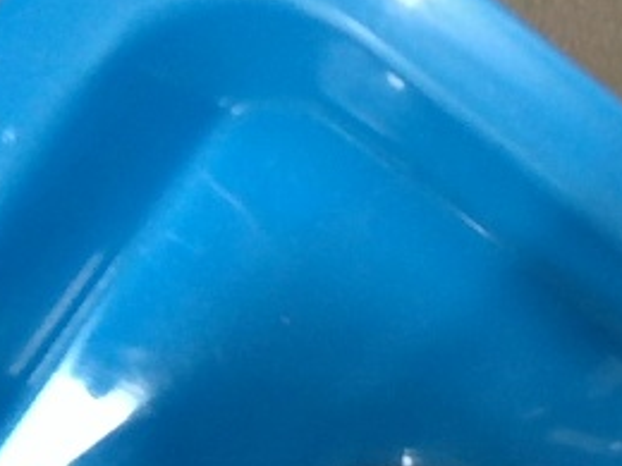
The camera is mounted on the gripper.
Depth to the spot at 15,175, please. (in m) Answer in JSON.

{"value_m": 0.112}

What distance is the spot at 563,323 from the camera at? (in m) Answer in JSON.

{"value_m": 0.136}

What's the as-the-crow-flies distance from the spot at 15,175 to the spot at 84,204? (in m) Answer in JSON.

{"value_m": 0.015}

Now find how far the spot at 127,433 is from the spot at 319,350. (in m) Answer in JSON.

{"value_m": 0.032}

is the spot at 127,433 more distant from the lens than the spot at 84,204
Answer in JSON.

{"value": true}

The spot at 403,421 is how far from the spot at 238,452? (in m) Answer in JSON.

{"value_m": 0.026}

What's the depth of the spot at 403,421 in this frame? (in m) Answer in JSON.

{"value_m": 0.142}

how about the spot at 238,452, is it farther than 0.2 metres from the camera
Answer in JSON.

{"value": false}

